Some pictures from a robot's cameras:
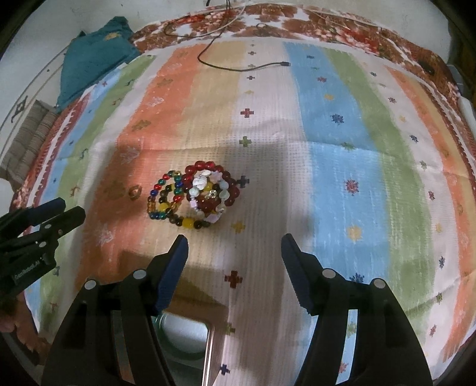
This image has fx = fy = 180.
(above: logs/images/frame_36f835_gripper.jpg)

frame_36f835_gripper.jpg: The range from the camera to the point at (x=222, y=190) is 8 in.
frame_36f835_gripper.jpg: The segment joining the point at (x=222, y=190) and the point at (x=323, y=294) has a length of 6 in.
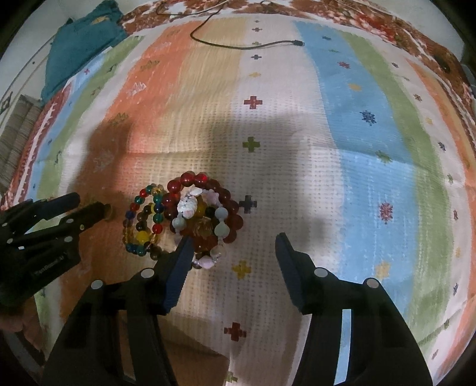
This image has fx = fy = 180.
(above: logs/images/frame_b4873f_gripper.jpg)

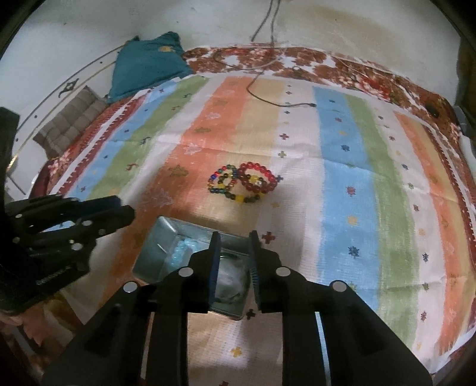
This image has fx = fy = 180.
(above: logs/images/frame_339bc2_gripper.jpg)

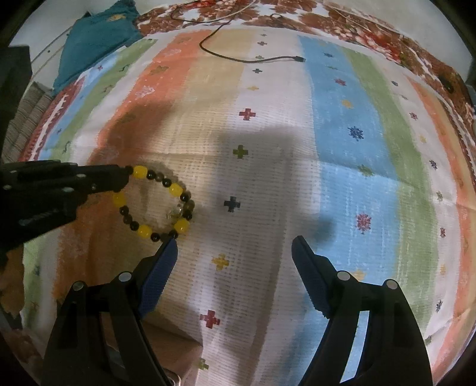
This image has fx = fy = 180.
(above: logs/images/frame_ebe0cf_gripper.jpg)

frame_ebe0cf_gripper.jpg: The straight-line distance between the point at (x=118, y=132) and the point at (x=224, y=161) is 7 in.
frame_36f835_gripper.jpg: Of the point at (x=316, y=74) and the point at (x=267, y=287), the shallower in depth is the point at (x=267, y=287).
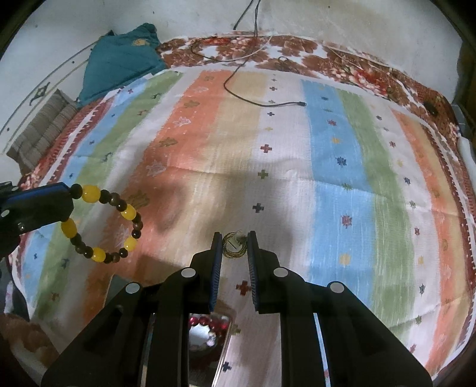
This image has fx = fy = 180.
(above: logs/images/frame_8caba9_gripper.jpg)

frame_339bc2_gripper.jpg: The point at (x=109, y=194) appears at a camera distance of 13 in.
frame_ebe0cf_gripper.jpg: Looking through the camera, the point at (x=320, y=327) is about 5 in away.
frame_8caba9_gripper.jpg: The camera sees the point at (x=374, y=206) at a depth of 10 in.
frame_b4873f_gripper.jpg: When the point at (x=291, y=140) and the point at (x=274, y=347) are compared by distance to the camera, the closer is the point at (x=274, y=347).
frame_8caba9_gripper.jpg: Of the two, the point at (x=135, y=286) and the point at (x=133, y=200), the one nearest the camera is the point at (x=135, y=286).
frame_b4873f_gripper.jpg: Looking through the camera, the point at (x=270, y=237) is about 6 in away.
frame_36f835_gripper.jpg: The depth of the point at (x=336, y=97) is 10 in.
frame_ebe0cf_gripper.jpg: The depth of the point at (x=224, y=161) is 7 in.
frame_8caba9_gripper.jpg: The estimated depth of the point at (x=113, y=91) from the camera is 19 in.
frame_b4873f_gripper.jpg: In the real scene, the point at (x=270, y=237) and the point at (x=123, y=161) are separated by 7 in, point to point.
